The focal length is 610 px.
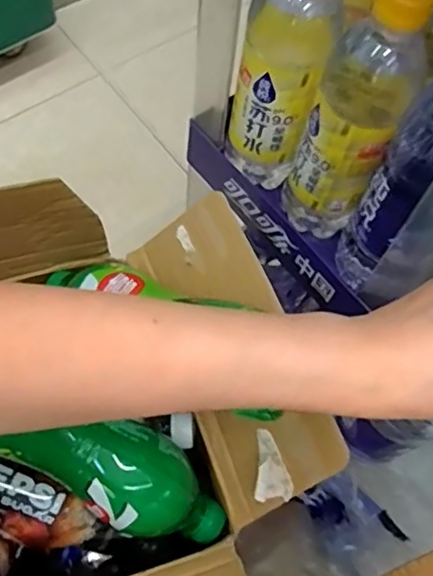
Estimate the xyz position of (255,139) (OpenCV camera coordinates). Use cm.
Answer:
(2.9, -10.9, 44.2)

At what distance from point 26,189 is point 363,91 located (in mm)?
230

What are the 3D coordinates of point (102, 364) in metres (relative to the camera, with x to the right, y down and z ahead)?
(-0.044, 0.029, 0.233)

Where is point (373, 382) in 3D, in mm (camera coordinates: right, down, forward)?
(65, 39, 256)

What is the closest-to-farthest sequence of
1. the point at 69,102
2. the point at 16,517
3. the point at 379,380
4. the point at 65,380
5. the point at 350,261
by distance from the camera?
the point at 65,380, the point at 379,380, the point at 16,517, the point at 350,261, the point at 69,102

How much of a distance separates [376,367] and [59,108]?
0.916 meters

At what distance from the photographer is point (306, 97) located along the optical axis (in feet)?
1.321

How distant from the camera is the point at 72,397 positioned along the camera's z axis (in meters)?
0.239

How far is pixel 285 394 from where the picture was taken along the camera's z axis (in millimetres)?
252

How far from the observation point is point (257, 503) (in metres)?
0.417

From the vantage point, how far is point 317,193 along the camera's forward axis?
16.91 inches

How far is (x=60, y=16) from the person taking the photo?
108.8 cm

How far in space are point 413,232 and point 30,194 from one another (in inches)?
10.07

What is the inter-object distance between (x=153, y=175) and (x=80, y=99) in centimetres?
20.1

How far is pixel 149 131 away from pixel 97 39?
0.700 feet

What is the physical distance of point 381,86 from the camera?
35.3 centimetres

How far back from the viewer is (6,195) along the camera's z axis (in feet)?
1.365

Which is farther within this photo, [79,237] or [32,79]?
[32,79]

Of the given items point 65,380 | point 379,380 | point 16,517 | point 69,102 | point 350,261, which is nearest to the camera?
point 65,380

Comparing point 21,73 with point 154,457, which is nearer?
point 154,457

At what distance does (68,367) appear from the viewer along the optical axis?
0.751 feet

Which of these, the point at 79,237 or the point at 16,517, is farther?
the point at 79,237

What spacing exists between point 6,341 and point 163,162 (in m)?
0.813
